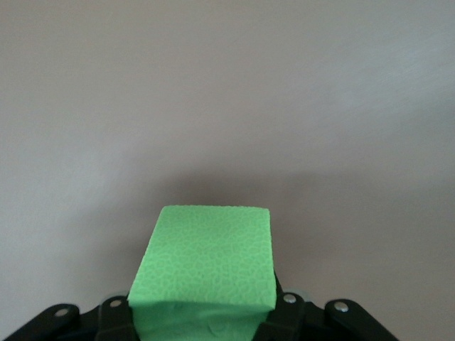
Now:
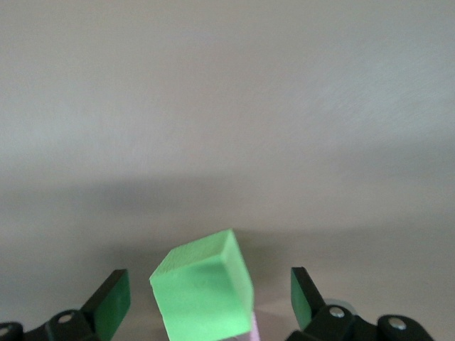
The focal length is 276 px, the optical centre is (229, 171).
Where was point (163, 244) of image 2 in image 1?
[124, 271]
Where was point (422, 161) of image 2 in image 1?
[312, 177]
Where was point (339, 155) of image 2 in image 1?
[243, 182]
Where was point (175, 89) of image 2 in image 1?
[110, 149]
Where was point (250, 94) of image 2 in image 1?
[165, 143]
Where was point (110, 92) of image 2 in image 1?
[65, 158]
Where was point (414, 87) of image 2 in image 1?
[293, 116]
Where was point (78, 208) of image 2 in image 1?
[58, 251]
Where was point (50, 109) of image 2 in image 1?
[26, 177]
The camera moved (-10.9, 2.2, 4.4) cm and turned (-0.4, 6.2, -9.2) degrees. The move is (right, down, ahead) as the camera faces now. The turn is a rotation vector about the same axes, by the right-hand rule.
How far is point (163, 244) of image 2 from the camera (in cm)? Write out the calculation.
Same point in image 1: (124, 271)
Lens distortion: small
Corrected for the turn = (124, 271) rotated by (0.4, -6.2, 9.2) degrees = (73, 253)
Shift in x = 73 - 163 = -90 px
Pixels from centre = 73 - 229 = -156 px
Depth = (focal length · move right - pixels from centre · move ahead) / shift = (276 · (-10.9) - (-156) · 4.4) / (-90) = (-3008.4 - (-686.4)) / (-90) = -2322 / (-90) = 25.8 cm
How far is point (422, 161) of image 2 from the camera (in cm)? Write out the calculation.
Same point in image 1: (312, 177)
Lens distortion: small
Corrected for the turn = (312, 177) rotated by (0.4, -6.2, 9.2) degrees = (279, 185)
Shift in x = 279 - 422 = -143 px
Pixels from centre = 279 - 229 = 50 px
Depth = (focal length · move right - pixels from centre · move ahead) / shift = (276 · (-10.9) - 50 · 4.4) / (-143) = (-3008.4 - 220) / (-143) = -3228.4 / (-143) = 22.6 cm
